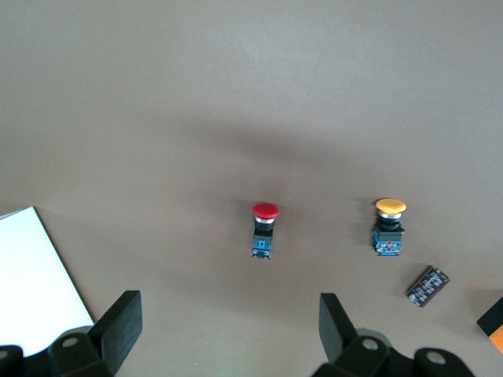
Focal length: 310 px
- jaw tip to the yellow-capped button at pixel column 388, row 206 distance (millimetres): 333
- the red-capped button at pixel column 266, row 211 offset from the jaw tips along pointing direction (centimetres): 28
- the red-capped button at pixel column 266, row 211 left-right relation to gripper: right
